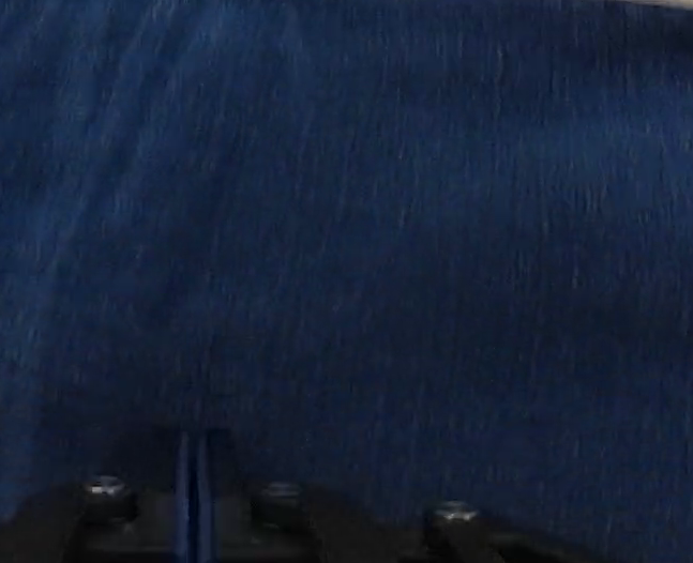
sensor-to-denim at (204, 193) distance ... 0.182 m
the surface at (652, 13)/the surface at (372, 428) farther from lens ... the surface at (652, 13)
depth of the surface at (408, 45) ... 0.209 m
